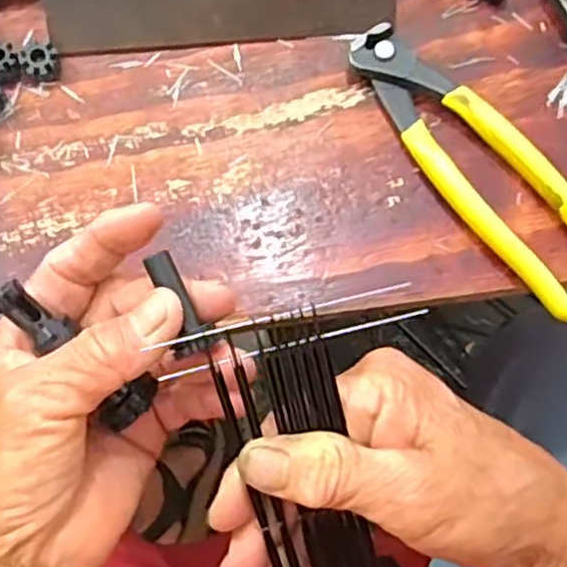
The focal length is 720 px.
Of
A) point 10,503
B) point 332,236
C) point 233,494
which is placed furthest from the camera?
point 332,236

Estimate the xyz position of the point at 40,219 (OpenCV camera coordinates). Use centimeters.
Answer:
(-11.8, -3.1, 34.7)

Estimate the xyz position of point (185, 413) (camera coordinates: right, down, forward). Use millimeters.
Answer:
(-39, 52, 286)

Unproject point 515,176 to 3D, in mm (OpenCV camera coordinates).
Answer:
(112, -51, 358)

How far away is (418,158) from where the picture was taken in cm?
35.4

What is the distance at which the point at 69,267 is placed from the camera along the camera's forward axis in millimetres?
262

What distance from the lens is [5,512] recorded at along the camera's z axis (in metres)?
0.227

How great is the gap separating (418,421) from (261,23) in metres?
0.225

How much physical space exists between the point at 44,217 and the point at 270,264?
4.41 inches

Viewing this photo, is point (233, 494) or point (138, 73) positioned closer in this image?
point (233, 494)

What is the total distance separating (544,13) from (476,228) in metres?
0.129

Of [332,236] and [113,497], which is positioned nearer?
[113,497]

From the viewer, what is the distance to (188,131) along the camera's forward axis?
1.190 feet

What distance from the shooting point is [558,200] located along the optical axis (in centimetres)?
34.7

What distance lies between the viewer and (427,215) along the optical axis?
1.166ft

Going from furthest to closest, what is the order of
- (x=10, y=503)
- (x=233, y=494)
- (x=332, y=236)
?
(x=332, y=236), (x=233, y=494), (x=10, y=503)

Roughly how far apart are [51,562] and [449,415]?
0.479 feet

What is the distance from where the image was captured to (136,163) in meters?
0.356

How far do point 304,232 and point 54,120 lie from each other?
0.455ft

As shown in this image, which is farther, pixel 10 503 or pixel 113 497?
pixel 113 497

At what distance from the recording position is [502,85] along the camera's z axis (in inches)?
14.72

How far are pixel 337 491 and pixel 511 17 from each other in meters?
0.271

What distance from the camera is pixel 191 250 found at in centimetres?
34.4
